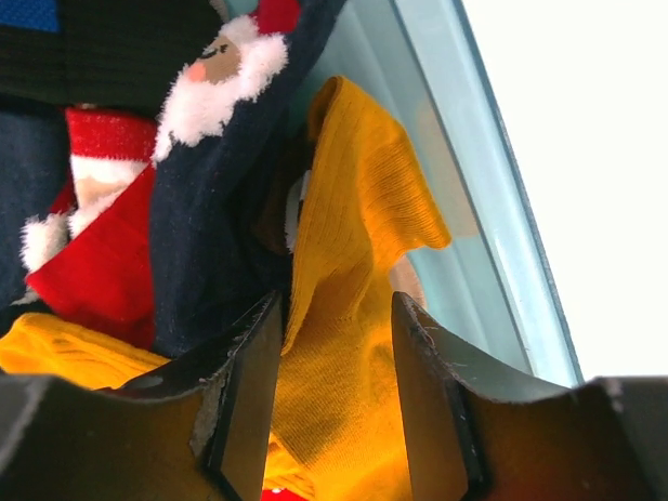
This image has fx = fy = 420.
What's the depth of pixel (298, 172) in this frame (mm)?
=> 155
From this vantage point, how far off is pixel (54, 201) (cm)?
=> 14.8
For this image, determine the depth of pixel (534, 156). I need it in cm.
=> 17.6
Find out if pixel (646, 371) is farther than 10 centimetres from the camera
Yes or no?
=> Yes.
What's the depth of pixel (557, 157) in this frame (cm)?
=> 17.5
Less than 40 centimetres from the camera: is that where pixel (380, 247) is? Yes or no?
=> Yes.
